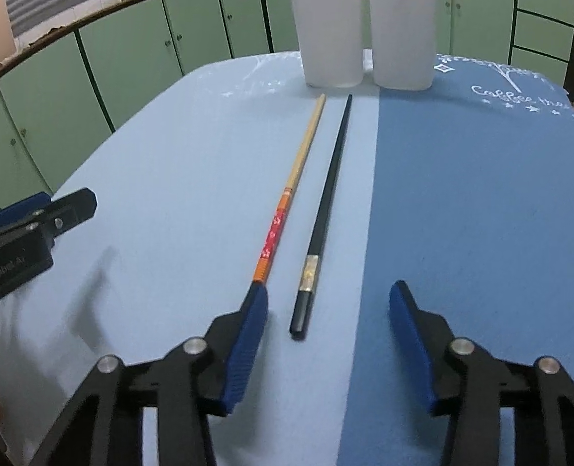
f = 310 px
From the camera's point of view, is the spot at [534, 80] or the black chopstick at [326, 207] farther away?
=> the spot at [534, 80]
From the camera's point of view, is the spot at [169, 83] or the spot at [213, 163] farther away?
=> the spot at [169, 83]
From the camera's point of view, is the spot at [363, 237] or the spot at [200, 380] farther away?
=> the spot at [363, 237]
From the camera's point of view, is the spot at [95, 84] or the spot at [528, 92] farther away?
=> the spot at [95, 84]
